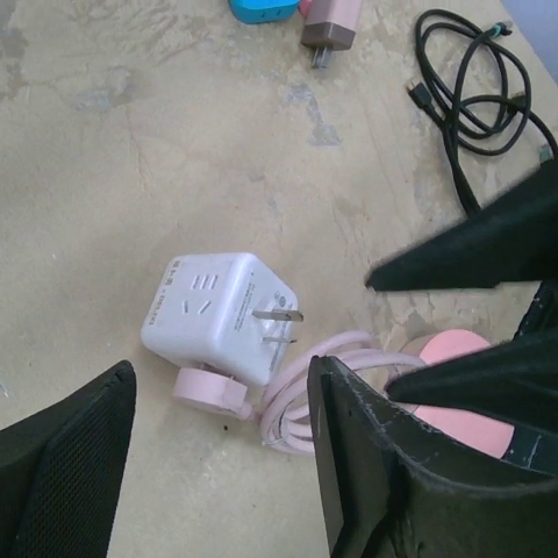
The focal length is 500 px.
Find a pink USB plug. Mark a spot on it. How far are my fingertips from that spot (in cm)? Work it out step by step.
Where the fingertips would meet: at (229, 365), depth ≈ 14.8 cm
Pink USB plug: at (329, 43), depth ≈ 38.0 cm
Ahead = object depth - fingertip depth = 38.0 - 14.8 = 23.2 cm
Right of the fingertips ≈ 6.4 cm
Down from the fingertips ≈ -20.7 cm
Total distance = sqrt(ahead^2 + right^2 + down^2) = sqrt(23.2^2 + 6.4^2 + (-20.7)^2) = 31.7 cm
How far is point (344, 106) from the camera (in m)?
0.409
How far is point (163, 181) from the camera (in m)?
0.318
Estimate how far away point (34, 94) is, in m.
0.291
